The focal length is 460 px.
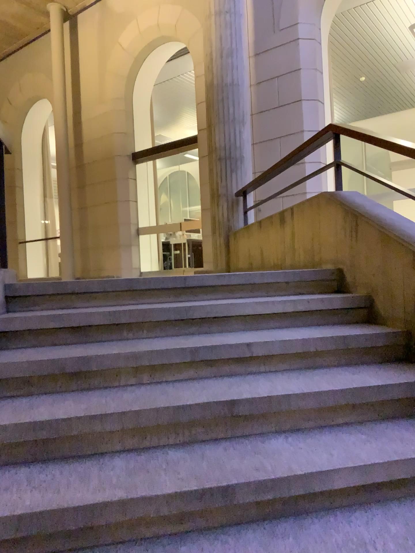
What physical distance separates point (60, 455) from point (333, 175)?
2.38 meters

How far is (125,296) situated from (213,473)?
1.31 meters

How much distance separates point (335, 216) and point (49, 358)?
1.88m

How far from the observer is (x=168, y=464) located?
1489 millimetres

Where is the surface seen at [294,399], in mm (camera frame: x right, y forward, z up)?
(338, 1786, -501)

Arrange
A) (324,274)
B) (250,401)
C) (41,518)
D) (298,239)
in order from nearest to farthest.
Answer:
(41,518) → (250,401) → (324,274) → (298,239)

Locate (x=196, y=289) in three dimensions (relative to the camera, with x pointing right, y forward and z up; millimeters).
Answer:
(-57, 2674, -110)

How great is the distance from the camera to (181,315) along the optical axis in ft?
7.79

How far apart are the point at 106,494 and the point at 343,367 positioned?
121cm

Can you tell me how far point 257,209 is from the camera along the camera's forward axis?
456 centimetres

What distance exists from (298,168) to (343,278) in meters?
1.31

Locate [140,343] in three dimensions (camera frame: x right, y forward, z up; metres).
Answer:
(-0.30, 2.10, -0.33)

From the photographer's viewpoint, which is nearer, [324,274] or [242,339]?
[242,339]

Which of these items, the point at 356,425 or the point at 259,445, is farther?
the point at 356,425

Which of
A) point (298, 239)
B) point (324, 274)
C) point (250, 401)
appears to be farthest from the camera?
point (298, 239)

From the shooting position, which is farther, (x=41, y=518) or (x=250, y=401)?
(x=250, y=401)

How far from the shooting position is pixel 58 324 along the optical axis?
2297 millimetres

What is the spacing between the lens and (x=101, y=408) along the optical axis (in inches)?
64.4

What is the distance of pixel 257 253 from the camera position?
4.41 metres

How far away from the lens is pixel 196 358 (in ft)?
6.71

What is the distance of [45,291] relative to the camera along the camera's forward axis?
8.32 feet

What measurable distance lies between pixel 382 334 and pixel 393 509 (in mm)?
934

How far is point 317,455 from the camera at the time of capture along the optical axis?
4.94ft
